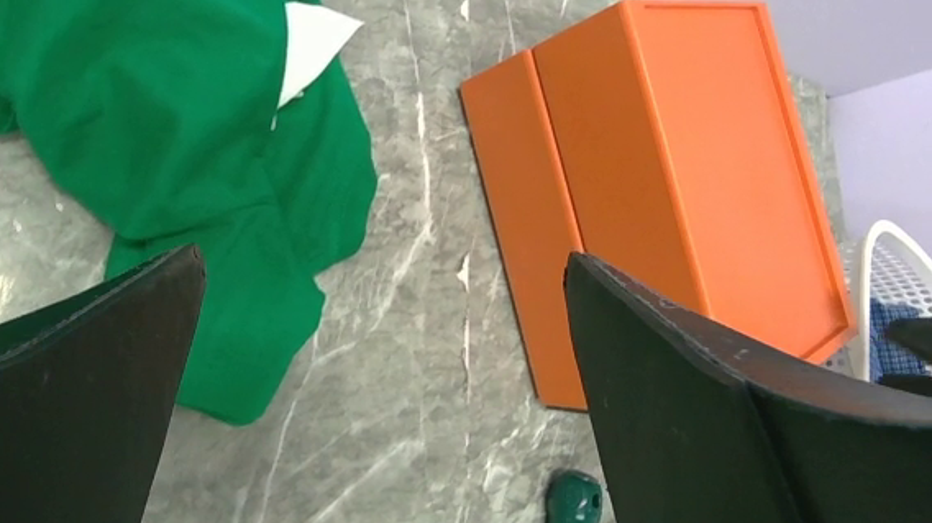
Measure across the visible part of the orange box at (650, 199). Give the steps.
Actual size ≈ 21.2 cm
Edge pixels: (497, 239), (810, 158)
Apparent size = √((810 − 497)² + (239 − 158)²) = 323 px
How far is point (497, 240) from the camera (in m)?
0.450
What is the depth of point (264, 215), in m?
0.322
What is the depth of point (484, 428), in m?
0.417
